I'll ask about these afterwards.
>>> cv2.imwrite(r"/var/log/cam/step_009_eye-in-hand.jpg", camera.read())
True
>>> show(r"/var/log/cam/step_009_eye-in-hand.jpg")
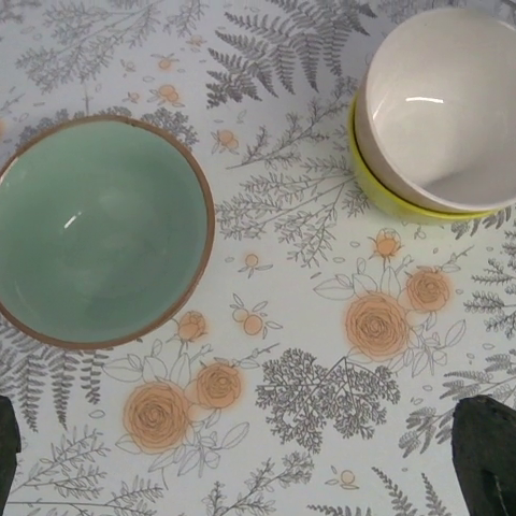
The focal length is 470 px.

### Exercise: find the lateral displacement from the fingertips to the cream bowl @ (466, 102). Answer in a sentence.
The side-to-side move that centers the gripper on the cream bowl @ (466, 102) is 149 millimeters right.

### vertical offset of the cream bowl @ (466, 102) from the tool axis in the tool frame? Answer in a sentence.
The end-effector-frame vertical offset from the gripper line to the cream bowl @ (466, 102) comes out to 36 millimeters up.

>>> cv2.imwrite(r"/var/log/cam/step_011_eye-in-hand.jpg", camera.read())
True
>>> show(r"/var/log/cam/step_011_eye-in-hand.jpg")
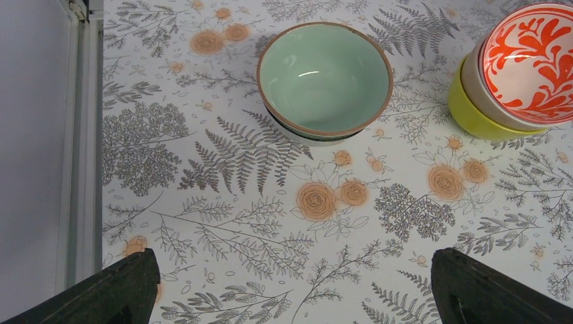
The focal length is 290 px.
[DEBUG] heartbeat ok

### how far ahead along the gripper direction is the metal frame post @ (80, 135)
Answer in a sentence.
In the pointing direction, the distance still to close between the jaws and the metal frame post @ (80, 135) is 253 millimeters.

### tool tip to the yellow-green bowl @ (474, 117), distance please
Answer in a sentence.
The yellow-green bowl @ (474, 117) lies roughly 296 millimeters from the fingertips.

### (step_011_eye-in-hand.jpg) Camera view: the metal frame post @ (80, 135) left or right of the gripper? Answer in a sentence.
Horizontally, the metal frame post @ (80, 135) is offset from the gripper to the left.

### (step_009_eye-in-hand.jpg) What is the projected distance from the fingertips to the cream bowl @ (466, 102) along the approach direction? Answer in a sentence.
In the gripper's forward direction, the gap from the tips to the cream bowl @ (466, 102) measures 236 millimeters.

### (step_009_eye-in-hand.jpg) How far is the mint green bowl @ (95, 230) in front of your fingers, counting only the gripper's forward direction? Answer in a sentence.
The fingertips would draw level with the mint green bowl @ (95, 230) after a forward move of 179 millimeters.

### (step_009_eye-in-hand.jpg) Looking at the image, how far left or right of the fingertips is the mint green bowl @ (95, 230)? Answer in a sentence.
With respect to the gripper tips, the lateral displacement of the mint green bowl @ (95, 230) is 79 millimeters left.

